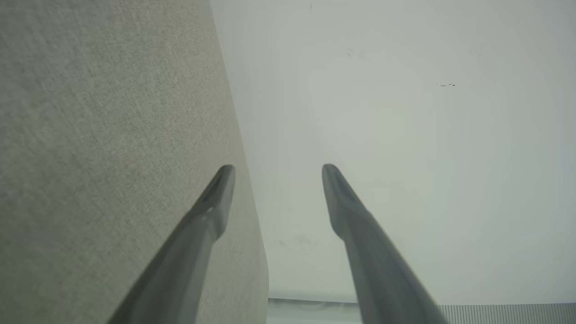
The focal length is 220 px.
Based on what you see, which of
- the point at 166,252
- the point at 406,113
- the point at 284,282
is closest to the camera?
the point at 166,252

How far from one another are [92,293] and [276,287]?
1250 mm

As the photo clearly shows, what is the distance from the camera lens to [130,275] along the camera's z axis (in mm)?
156

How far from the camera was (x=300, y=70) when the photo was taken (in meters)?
0.570

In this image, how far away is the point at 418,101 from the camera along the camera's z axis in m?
0.587

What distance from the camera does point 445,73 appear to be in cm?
54.1

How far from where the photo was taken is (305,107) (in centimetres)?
62.6

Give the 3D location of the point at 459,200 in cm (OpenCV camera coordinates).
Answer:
(59.4, 13.5, 75.9)

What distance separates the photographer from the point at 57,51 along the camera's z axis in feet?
0.350

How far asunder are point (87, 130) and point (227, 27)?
512 millimetres

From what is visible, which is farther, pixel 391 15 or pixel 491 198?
pixel 491 198

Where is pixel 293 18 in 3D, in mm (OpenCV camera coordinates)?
(12, -337, 505)

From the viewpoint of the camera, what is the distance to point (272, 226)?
0.934 m

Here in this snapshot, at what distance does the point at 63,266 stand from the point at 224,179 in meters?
0.108

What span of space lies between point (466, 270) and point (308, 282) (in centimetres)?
71.1

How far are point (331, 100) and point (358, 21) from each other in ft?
0.642

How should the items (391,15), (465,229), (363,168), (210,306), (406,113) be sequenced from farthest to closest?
(465,229) → (363,168) → (406,113) → (391,15) → (210,306)

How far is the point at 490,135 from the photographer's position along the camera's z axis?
0.614 m

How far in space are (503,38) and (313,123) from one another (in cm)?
49.1

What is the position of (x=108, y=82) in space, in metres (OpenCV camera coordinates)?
(-0.116, -0.051, 0.136)

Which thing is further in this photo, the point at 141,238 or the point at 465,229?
the point at 465,229

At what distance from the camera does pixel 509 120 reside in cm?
58.6

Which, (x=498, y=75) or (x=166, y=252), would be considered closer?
(x=166, y=252)
